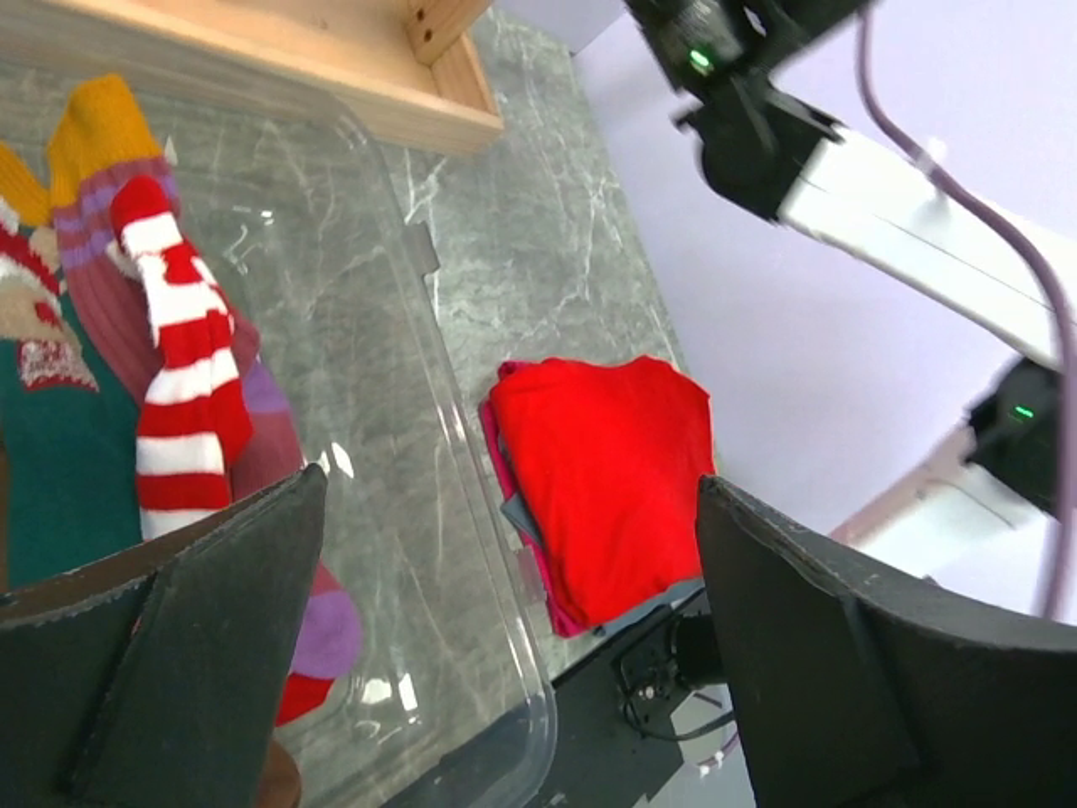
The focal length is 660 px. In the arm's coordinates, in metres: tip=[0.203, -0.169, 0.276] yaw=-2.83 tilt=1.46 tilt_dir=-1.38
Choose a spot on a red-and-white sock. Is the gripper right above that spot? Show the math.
Red-and-white sock: at (196, 428)
Spot straight below the gripper: (114, 638)
Offset right in the picture ≈ -0.020 m, ignoring height (the point only appears right of the landing spot because of the viewpoint)
Offset up in the picture ≈ 0.068 m
Picture right, in the arm's axes = (cos(yaw), sin(yaw)) = (cos(-2.83), sin(-2.83)) = (-0.952, -0.307)
Picture up, in the arm's axes = (-sin(yaw), cos(yaw)) = (0.307, -0.952)
Move = offset right × picture right + offset up × picture up = -0.020 × (-0.952, -0.307) + 0.068 × (0.307, -0.952) = (0.040, -0.059) m
Target = tip + move = (0.203, -0.169) + (0.040, -0.059) = (0.243, -0.228) m
Distance to move = √(0.040² + (-0.059)²) = 0.071 m
Lined up (within 0.02 m)? 0.071 ≥ 0.02, so no
